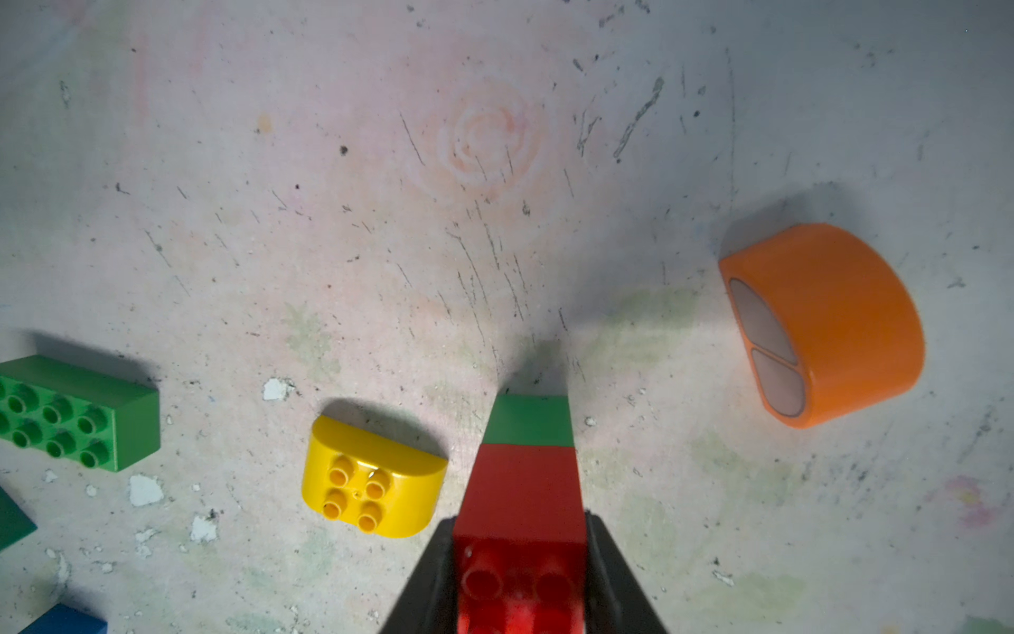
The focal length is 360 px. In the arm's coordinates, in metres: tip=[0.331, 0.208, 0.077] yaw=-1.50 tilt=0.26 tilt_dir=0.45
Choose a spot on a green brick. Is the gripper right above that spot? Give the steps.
Green brick: pixel (529, 428)
Where the gripper would land: (513, 532)
Error right in the image ≈ 0.003 m
Error up in the image ≈ 0.009 m
Image right, in the arm's axes = (cos(yaw), sin(yaw)) = (cos(-1.50), sin(-1.50)) = (0.071, -0.997)
Image up, in the arm's axes = (-sin(yaw), cos(yaw)) = (0.997, 0.071)
Move = error right × image right + error up × image up = 0.003 × (0.071, -0.997) + 0.009 × (0.997, 0.071) = (0.009, -0.002) m
Target = tip + move = (0.331, 0.208) + (0.009, -0.002) = (0.340, 0.206) m
Length of the move = √(0.009² + (-0.002)²) = 0.009 m
Lined up (within 0.02 m)? 0.009 < 0.02, so yes
